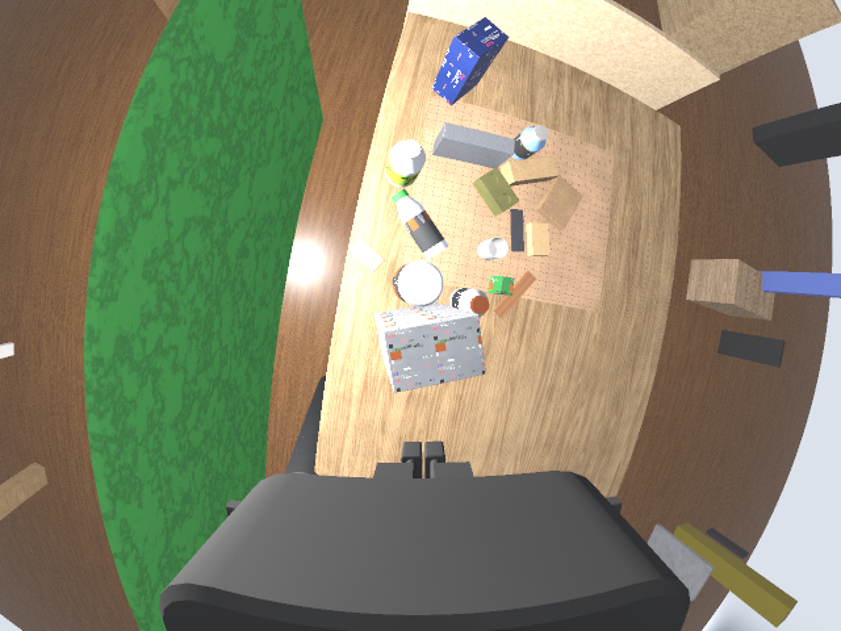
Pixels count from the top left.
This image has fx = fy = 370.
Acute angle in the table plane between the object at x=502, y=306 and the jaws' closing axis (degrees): 46
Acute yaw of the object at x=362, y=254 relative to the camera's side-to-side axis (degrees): 43
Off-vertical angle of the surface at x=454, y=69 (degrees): 0
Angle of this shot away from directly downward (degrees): 11
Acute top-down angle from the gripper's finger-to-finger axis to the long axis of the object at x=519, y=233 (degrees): 90
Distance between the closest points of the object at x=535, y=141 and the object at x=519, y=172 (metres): 0.009
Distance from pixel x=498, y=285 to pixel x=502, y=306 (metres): 0.068
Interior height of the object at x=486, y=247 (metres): 0.056
